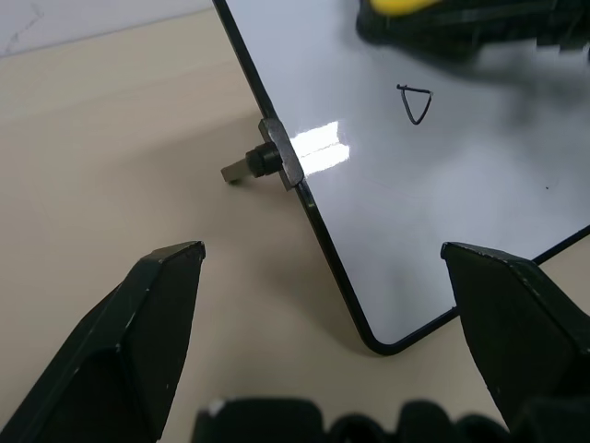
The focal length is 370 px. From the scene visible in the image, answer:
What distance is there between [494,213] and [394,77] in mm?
80

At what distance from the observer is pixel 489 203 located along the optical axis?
0.173m

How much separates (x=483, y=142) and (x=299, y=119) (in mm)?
92

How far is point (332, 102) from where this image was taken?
0.159 meters

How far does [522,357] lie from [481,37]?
0.461 ft

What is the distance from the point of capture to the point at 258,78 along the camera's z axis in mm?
152

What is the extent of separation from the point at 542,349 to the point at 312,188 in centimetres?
10.3

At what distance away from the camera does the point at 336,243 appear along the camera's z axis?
153 mm

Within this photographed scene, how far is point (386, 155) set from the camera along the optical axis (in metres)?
0.163

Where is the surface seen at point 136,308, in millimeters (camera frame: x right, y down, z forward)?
(-28, 15, 64)

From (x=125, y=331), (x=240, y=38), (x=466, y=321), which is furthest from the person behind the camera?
(x=240, y=38)

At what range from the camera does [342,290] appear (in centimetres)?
15.3

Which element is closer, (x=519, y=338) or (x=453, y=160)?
(x=519, y=338)

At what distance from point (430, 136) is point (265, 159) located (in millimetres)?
79

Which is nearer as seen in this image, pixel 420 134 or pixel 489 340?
pixel 489 340

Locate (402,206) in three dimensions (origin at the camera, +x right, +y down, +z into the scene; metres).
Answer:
(0.048, -0.008, 0.162)

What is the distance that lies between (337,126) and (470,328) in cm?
10.0

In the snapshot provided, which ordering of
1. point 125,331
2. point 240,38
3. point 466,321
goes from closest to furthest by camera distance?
point 125,331 < point 466,321 < point 240,38

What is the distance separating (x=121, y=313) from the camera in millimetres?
64

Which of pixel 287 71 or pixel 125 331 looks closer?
pixel 125 331

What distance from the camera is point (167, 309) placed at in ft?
0.246

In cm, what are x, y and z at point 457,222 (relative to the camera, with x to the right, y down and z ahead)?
(7.5, 0.0, 16.7)

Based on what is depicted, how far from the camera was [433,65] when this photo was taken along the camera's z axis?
0.561 ft
